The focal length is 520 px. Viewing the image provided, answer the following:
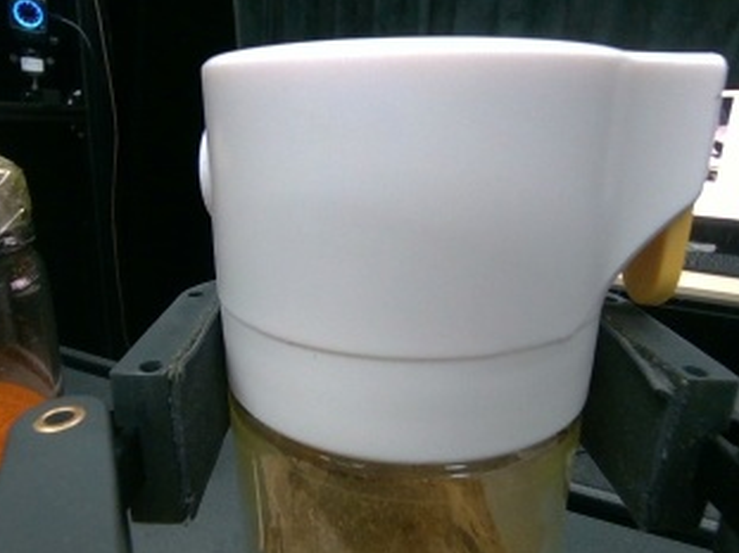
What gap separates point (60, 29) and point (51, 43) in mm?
35

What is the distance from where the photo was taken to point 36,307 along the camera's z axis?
0.435 feet

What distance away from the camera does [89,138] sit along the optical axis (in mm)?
1104

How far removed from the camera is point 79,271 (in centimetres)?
121.1

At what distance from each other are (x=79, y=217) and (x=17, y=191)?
122.4cm

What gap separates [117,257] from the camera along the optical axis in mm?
1217

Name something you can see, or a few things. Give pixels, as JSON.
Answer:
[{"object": "white cap", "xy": [407, 264]}]

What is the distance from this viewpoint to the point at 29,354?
133 mm

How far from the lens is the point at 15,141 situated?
3.341 feet

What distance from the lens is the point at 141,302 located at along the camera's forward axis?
1.267 m

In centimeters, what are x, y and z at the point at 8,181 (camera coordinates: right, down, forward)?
(-8.6, -2.3, 11.9)

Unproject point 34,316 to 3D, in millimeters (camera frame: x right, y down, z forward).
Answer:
(-88, 11, 132)

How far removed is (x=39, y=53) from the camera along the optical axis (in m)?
1.011
